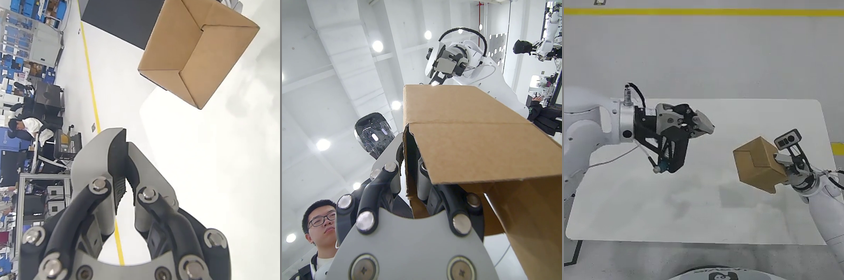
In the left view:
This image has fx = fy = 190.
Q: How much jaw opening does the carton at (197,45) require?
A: 8.2 cm
